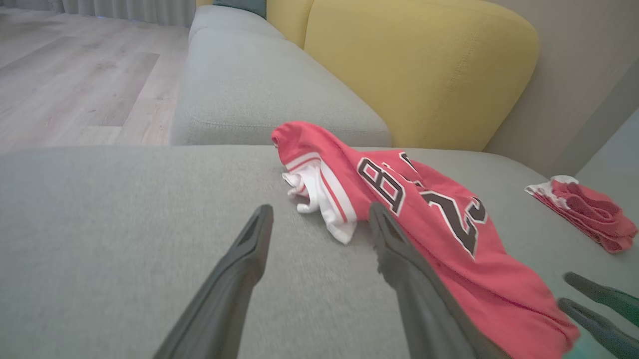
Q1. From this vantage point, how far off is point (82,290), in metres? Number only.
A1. 0.175

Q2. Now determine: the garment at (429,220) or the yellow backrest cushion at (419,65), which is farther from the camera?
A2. yellow backrest cushion

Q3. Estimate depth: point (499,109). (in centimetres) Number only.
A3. 68.6

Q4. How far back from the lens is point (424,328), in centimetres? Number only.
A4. 6.1

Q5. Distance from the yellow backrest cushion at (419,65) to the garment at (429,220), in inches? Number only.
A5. 22.8

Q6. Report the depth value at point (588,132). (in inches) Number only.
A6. 23.8

